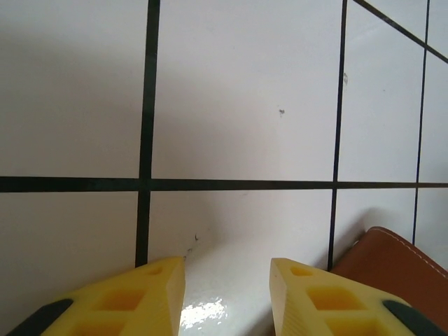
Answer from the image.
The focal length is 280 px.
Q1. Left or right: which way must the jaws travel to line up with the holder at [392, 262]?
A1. right

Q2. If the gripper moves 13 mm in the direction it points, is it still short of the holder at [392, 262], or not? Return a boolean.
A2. True

